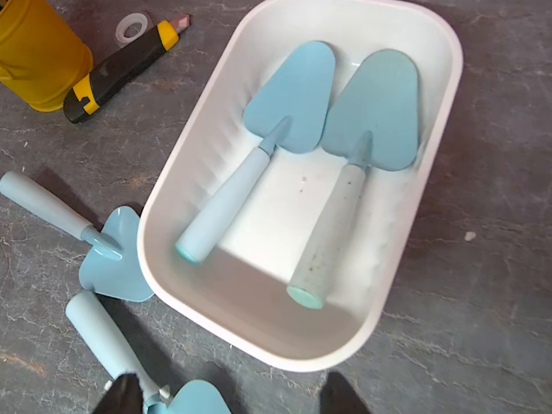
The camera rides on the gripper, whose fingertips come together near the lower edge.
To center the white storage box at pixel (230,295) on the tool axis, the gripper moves 0.002 m right and 0.123 m down.
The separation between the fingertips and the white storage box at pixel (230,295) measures 0.208 m.
